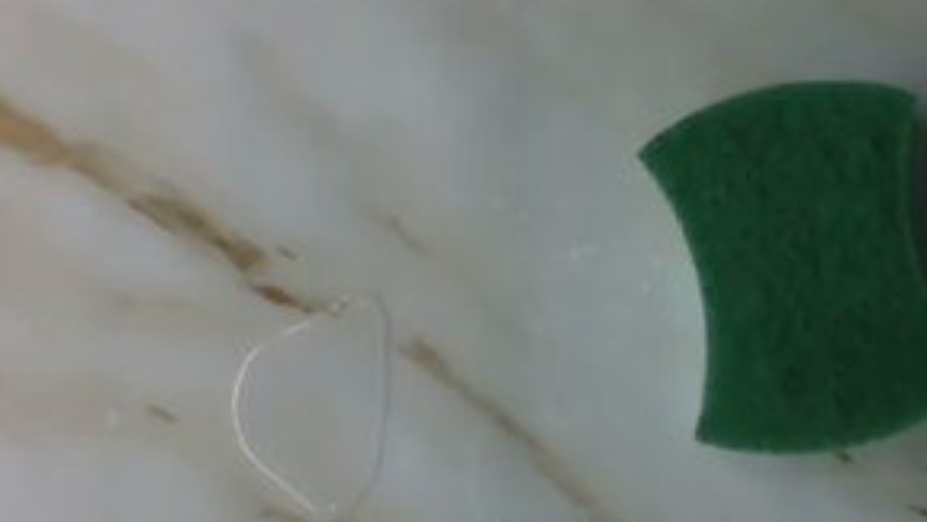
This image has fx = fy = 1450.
### Depth estimate for the hair at pixel x=313, y=417, please.
A) 69 centimetres
B) 42 centimetres
B) 42 centimetres

### Would you say the hair at pixel x=313, y=417 is wider than 6 centimetres?
A) No
B) Yes
A) No

